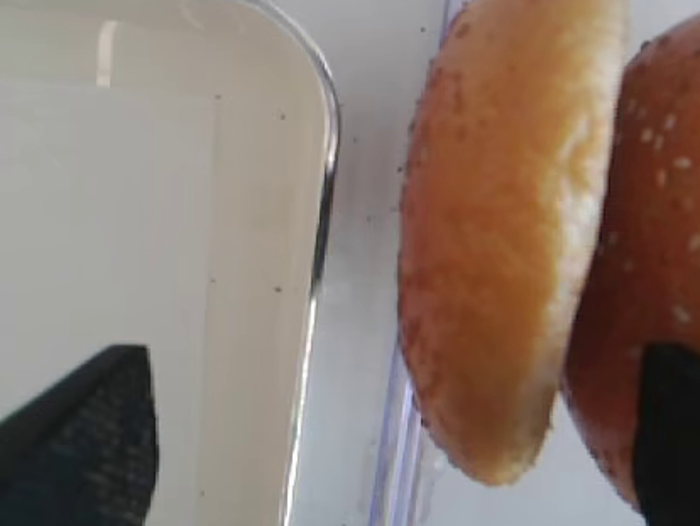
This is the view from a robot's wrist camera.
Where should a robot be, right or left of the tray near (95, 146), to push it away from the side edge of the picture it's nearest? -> left
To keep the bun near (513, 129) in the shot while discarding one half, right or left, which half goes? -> left
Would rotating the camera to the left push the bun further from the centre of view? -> yes
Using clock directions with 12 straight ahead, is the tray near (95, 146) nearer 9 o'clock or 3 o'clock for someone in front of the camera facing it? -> 3 o'clock
